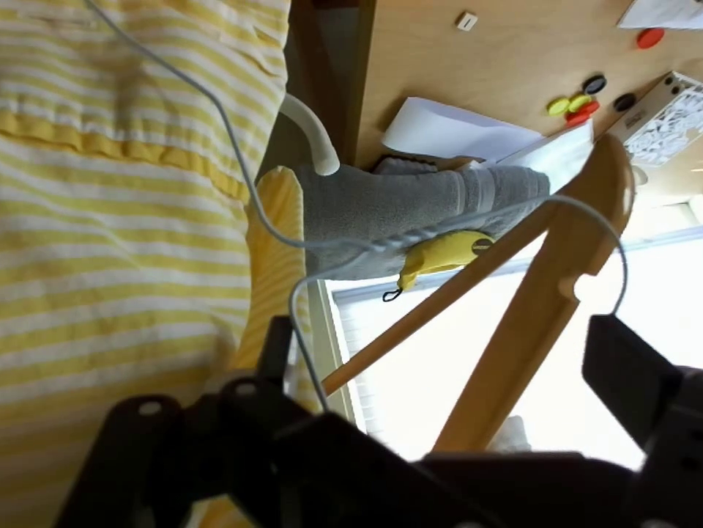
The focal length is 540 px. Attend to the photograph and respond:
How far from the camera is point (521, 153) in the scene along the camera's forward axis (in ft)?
2.88

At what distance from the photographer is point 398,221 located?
2.658 feet

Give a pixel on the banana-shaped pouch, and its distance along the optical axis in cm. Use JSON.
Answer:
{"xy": [445, 251], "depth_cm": 85.6}

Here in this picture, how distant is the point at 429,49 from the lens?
2.127ft

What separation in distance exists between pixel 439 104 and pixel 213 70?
0.60 m

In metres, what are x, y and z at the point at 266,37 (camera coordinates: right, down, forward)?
(-0.031, -0.083, 0.197)

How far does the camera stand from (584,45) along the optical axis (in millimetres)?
708

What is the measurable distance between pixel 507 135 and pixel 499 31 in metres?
0.20

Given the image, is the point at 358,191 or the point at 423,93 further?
the point at 358,191

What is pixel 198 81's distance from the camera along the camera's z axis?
169mm

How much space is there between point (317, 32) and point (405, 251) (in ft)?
2.16

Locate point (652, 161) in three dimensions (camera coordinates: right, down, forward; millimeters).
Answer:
(518, -176, 937)

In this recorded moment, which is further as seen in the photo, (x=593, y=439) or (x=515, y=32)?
(x=593, y=439)

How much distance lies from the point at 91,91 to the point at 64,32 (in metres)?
0.02

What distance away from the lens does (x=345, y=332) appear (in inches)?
39.80

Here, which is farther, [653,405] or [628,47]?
[628,47]

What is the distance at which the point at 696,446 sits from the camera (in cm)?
8.9

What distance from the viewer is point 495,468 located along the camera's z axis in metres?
0.09

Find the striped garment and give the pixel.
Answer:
(53,294)
